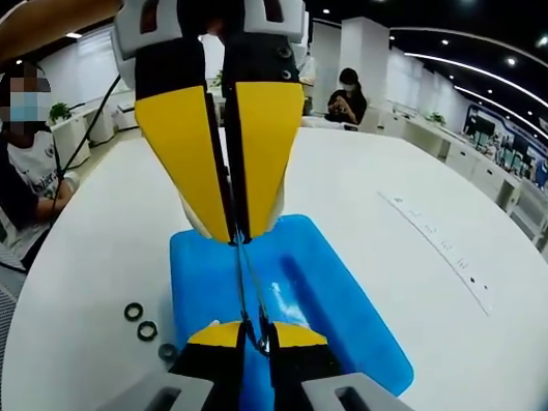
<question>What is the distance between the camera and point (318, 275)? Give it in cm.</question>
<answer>17.3 cm.</answer>
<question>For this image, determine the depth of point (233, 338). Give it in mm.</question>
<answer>80 mm.</answer>
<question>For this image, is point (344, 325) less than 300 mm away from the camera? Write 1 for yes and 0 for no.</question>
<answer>1</answer>
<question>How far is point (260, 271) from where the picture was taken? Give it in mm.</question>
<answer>201 mm.</answer>
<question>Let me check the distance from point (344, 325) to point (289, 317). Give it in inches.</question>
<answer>1.8 in.</answer>
